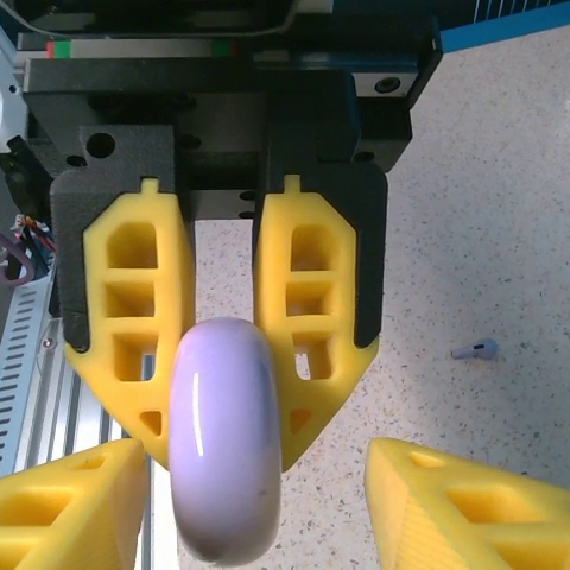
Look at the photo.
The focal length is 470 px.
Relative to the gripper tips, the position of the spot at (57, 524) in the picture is lower.
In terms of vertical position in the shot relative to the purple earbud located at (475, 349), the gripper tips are further down.
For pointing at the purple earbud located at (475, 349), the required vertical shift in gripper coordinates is down.
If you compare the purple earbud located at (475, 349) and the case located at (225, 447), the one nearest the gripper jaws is the case.
